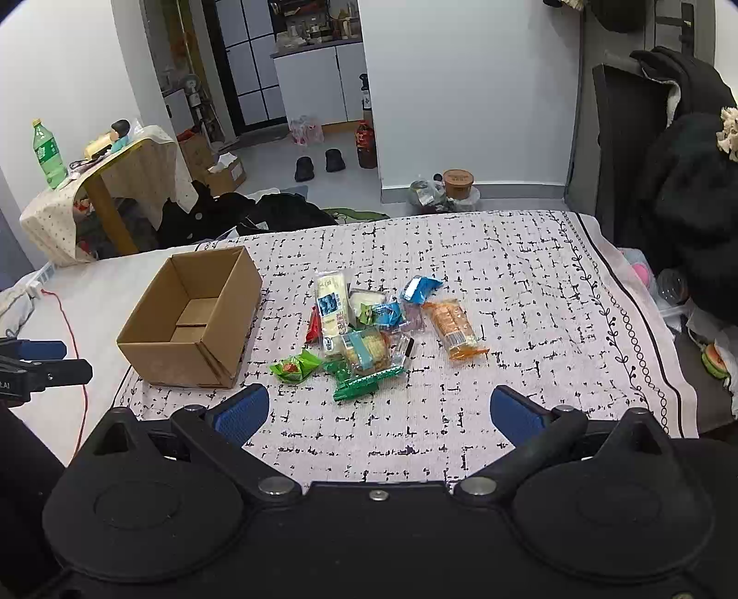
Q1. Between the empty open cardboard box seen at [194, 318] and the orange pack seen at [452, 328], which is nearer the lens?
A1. orange pack

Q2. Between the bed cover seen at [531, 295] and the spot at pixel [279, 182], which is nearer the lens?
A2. bed cover seen at [531, 295]

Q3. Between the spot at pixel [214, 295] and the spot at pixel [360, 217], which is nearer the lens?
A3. spot at pixel [214, 295]

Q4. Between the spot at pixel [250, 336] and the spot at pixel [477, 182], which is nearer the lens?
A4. spot at pixel [250, 336]

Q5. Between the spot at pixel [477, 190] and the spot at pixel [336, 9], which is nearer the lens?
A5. spot at pixel [477, 190]

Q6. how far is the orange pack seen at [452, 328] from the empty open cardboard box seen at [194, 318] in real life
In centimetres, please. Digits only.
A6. 42.3

